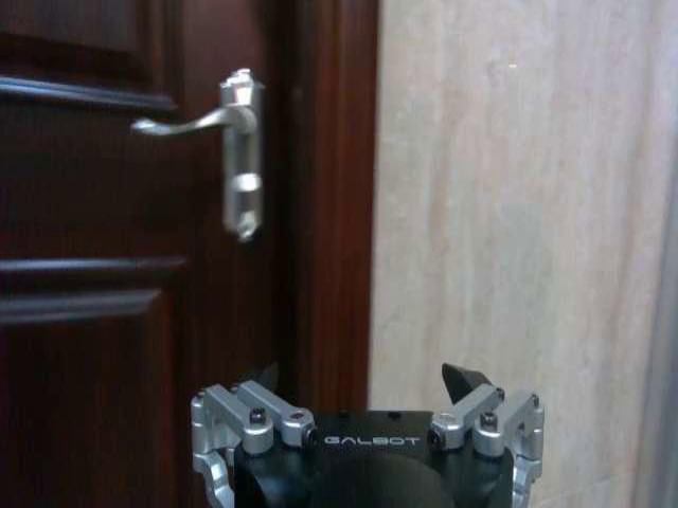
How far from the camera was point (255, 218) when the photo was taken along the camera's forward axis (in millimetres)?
428

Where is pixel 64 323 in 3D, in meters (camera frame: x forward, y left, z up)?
(0.385, 0.311, -0.055)

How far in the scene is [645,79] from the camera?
48.2 cm

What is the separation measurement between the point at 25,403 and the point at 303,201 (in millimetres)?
351

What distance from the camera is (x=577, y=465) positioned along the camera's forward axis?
0.527 meters

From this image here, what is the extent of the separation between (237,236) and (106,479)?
0.274 meters

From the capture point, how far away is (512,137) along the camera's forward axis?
1.374ft

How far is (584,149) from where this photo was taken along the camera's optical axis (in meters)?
0.459

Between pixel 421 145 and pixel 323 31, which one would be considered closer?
pixel 323 31

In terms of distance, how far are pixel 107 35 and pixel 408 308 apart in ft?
1.301

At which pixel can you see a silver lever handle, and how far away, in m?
(228, 148), 0.406 m

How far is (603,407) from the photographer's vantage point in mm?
530

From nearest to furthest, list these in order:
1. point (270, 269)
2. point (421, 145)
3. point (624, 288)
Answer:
1. point (421, 145)
2. point (270, 269)
3. point (624, 288)

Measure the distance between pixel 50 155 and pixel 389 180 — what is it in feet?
1.179

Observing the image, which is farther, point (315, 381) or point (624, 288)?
point (624, 288)

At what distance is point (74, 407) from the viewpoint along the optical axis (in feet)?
1.309

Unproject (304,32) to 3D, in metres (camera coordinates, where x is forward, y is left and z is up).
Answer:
(0.361, 0.040, 0.176)

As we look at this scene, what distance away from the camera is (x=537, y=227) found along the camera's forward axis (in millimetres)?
448
